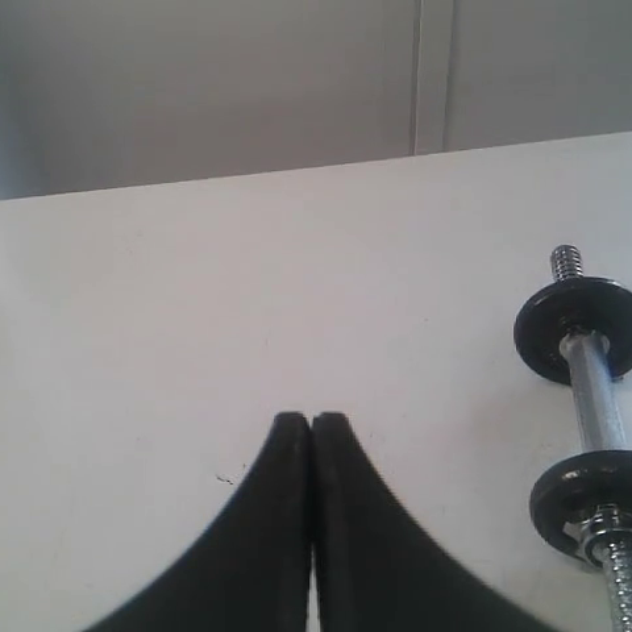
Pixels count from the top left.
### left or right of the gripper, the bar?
right

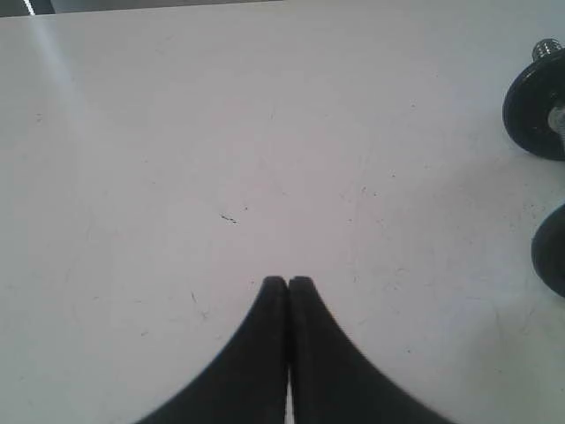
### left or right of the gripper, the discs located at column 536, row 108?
right

